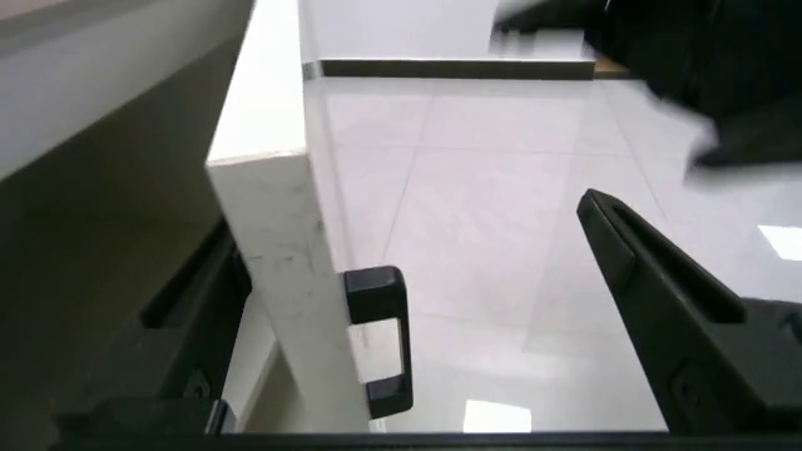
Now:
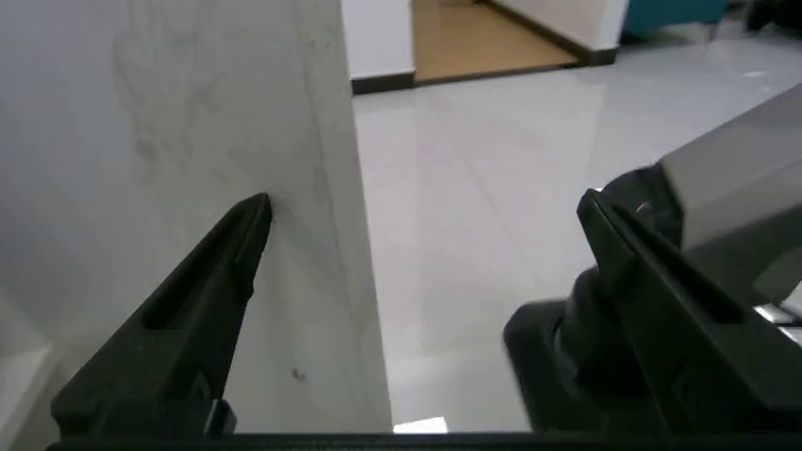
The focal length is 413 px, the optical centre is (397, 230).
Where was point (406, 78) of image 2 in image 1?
[583, 68]
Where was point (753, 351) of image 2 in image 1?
on the gripper
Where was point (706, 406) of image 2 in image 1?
on the gripper
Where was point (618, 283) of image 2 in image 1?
on the gripper
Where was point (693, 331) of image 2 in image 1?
on the gripper
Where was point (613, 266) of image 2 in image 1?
on the gripper
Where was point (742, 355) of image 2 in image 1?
on the gripper
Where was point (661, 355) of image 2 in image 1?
on the gripper
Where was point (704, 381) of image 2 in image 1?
on the gripper
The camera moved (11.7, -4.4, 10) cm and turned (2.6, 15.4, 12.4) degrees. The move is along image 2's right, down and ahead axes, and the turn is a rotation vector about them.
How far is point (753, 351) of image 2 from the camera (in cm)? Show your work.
In image 1: it moves with the camera, so can't triangulate
Estimated depth ≈ 7.3 cm
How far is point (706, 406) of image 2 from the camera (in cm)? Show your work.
In image 1: it moves with the camera, so can't triangulate
Estimated depth ≈ 7.5 cm
